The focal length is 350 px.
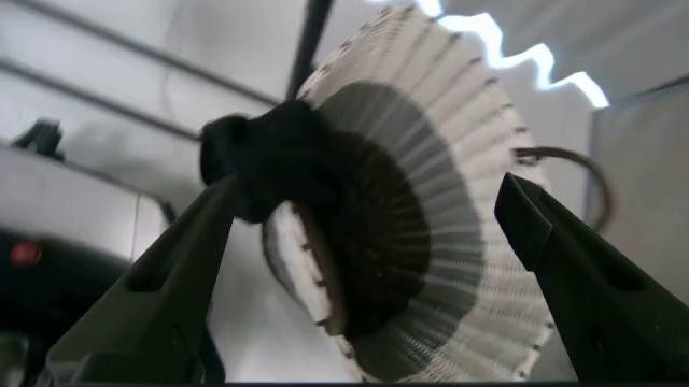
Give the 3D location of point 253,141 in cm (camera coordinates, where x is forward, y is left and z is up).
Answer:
(30.4, 7.6, 4.5)

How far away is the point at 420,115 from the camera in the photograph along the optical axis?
1.857ft

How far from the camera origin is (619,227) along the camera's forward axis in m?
0.94

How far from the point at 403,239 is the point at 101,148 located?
2.056 ft

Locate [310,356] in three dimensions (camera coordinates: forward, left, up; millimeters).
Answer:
(741, 65, -346)

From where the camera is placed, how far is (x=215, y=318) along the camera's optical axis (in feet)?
2.32

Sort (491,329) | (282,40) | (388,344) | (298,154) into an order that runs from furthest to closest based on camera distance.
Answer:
(282,40) → (388,344) → (491,329) → (298,154)

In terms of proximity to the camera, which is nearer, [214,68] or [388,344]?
[388,344]

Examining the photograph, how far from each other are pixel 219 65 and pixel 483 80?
0.58 meters

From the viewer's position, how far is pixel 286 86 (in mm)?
818

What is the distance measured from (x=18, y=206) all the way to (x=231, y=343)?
43.2cm

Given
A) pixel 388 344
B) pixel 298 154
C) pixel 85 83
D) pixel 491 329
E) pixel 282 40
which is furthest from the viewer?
pixel 282 40

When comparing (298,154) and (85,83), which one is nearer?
(298,154)

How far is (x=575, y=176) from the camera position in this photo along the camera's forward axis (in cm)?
103.3

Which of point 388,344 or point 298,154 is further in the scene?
point 388,344

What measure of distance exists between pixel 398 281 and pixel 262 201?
0.45 meters

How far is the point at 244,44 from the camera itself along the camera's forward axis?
31.66 inches

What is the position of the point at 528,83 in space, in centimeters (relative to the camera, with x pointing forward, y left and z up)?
(102.1, -54.7, 32.2)

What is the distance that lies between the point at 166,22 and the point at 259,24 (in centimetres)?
20.2

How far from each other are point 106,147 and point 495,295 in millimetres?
755

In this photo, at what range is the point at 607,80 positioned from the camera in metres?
1.04

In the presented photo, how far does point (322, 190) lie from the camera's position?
1.065 ft

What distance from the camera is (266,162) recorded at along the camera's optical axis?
0.990 feet
